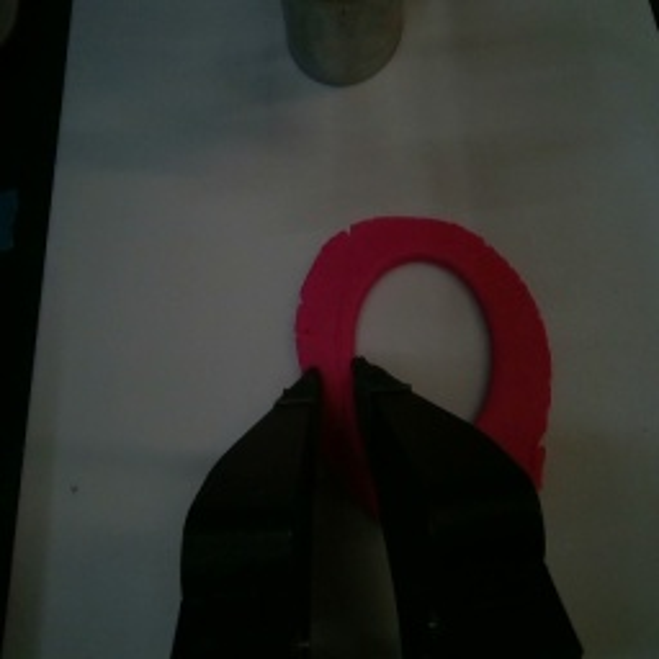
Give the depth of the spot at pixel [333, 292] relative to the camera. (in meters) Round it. 0.15 meters.
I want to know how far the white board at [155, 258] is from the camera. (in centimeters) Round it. 16 centimeters.
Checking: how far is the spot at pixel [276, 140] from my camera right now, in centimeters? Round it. 17 centimeters.
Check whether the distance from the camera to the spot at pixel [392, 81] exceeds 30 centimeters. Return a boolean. False
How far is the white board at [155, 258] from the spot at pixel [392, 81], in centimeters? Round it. 11 centimeters.
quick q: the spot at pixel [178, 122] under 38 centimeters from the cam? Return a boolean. True
